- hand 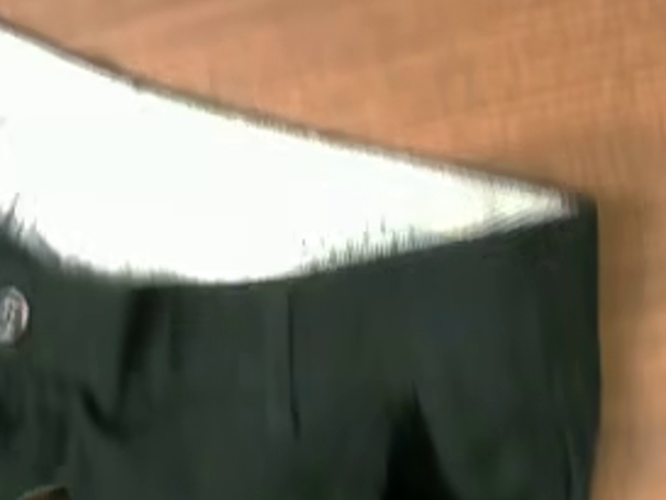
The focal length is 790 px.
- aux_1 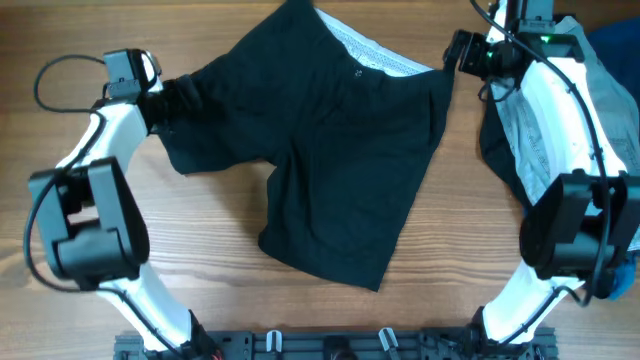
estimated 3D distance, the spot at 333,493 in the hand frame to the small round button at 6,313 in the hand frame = 5.7in
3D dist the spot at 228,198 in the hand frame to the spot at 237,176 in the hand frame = 0.3in
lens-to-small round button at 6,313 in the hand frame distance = 12.4in
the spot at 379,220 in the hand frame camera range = 10.2in
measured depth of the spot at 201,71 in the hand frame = 11.4in
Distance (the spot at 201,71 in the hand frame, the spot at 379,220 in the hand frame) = 3.4in
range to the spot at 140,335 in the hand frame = 11.5in
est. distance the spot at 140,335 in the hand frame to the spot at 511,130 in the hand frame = 5.8in
